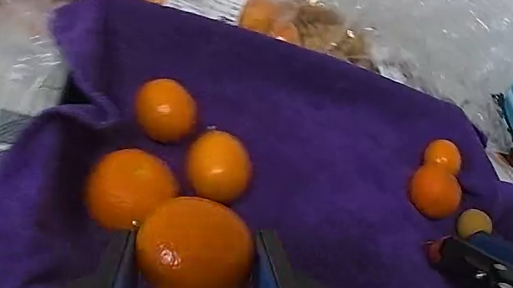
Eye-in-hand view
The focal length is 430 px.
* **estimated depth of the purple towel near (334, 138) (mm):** 292
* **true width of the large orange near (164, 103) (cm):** 3.2
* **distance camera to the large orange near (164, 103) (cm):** 22.1
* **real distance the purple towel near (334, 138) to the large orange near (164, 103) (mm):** 136
